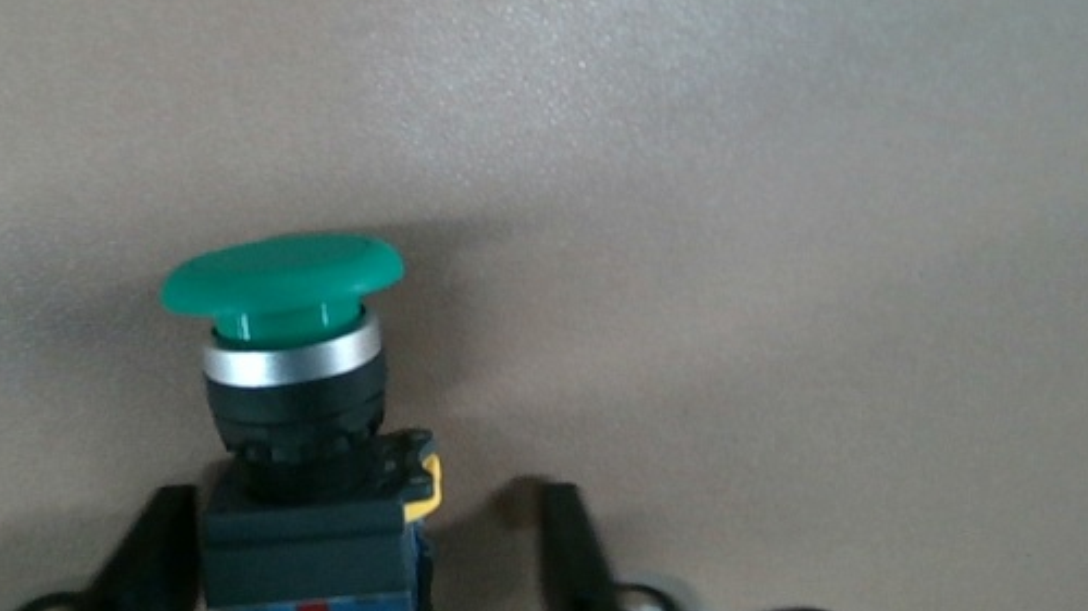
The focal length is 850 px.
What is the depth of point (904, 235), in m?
0.151
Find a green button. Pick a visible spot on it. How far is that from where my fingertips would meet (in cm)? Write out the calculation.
Where the fingertips would meet: at (367, 518), depth ≈ 16.4 cm
Green button: at (290, 290), depth ≈ 12.9 cm
Forward = object depth - fingertip depth = 12.9 - 16.4 = -3.5 cm
Right of the fingertips ≈ -0.9 cm
Down from the fingertips ≈ -4.8 cm
Total distance = √(forward² + right² + down²) = √((-3.5)² + (-0.9)² + (-4.8)²) = 6.0 cm
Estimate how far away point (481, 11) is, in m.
0.149
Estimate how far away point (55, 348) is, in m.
0.154
